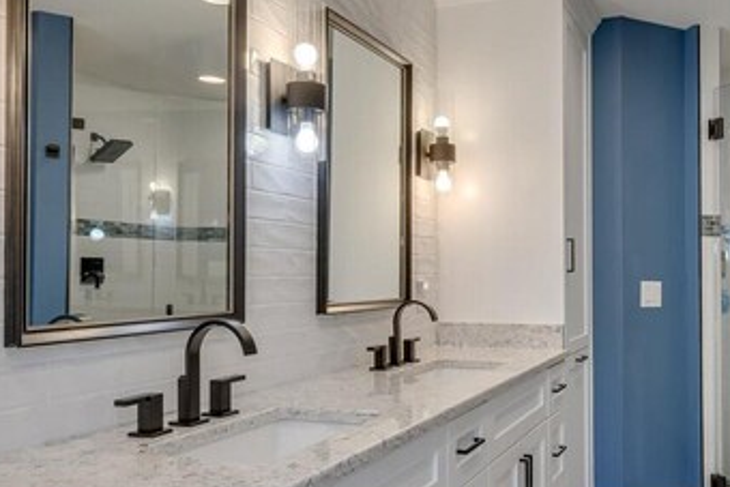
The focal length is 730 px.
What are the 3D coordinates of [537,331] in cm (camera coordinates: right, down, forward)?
(70, 36, 289)

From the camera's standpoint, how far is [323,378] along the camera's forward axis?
2.25 metres

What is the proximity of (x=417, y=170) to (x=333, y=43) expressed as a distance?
0.71 m

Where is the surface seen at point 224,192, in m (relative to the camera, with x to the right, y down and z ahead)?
(-0.34, -0.13, 1.90)

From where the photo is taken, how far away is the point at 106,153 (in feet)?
5.24

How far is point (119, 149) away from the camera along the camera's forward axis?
5.36 feet

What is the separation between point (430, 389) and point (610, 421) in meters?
1.69

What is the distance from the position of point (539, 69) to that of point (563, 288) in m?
0.92

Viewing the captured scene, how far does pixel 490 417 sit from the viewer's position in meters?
2.04

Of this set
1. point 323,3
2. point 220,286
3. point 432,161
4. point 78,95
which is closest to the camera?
point 78,95

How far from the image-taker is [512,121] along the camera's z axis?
3.03 meters

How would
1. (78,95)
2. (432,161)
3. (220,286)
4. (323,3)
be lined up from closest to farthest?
1. (78,95)
2. (220,286)
3. (323,3)
4. (432,161)

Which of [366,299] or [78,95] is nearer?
[78,95]

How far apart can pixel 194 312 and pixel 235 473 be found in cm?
66

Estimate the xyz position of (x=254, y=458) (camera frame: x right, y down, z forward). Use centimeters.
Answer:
(-24, 48, 169)

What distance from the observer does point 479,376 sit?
2251 millimetres

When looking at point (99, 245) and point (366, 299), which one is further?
point (366, 299)

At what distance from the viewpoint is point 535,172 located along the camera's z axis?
9.72ft

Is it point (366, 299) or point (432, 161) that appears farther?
point (432, 161)

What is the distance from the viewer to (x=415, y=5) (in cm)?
300

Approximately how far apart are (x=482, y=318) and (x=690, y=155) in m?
1.43

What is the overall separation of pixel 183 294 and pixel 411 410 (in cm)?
59

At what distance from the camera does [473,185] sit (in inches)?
122
